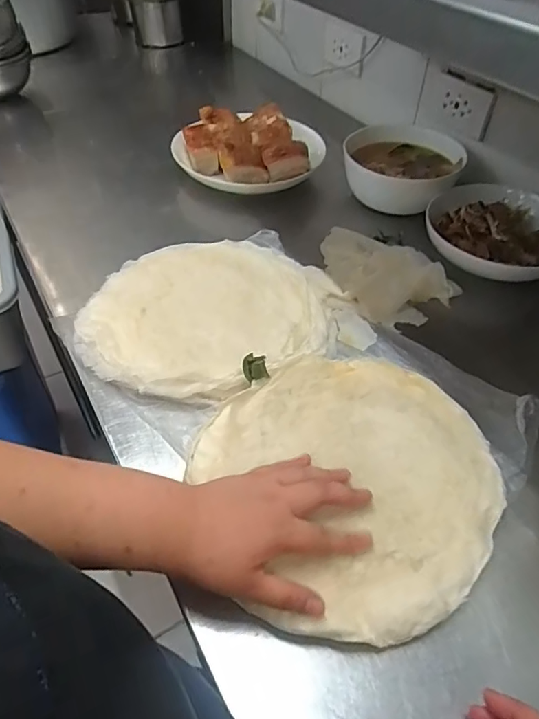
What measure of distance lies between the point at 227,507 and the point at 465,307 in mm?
482

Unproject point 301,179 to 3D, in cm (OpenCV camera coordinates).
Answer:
(5.0, -28.3, 78.6)

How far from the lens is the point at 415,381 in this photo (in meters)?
0.52

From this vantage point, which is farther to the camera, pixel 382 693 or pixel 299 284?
pixel 299 284

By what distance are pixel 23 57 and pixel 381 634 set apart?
1.17 metres

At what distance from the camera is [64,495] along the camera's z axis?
334mm

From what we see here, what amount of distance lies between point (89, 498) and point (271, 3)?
1.15 m

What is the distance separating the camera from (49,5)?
1170 millimetres

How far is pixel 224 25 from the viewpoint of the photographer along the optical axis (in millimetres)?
1259

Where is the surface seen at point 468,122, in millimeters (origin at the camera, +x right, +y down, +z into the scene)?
(313, -373, 789)

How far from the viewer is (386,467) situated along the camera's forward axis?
1.483 feet

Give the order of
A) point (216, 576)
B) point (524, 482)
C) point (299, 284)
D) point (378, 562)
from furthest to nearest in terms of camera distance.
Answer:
point (299, 284) → point (524, 482) → point (378, 562) → point (216, 576)

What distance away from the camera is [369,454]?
0.46 metres

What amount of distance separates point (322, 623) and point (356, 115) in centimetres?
96.9

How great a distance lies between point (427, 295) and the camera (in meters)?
0.65

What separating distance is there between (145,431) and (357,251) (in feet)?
1.25

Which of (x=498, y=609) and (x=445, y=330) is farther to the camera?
(x=445, y=330)

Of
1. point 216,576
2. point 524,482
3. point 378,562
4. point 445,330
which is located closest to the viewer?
point 216,576

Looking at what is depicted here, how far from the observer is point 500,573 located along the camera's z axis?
0.41m

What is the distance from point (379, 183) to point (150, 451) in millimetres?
518

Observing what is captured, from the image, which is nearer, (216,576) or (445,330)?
(216,576)

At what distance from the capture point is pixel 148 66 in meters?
1.35

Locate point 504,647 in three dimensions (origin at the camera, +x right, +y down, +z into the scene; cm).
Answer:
(17.7, 21.8, 37.8)
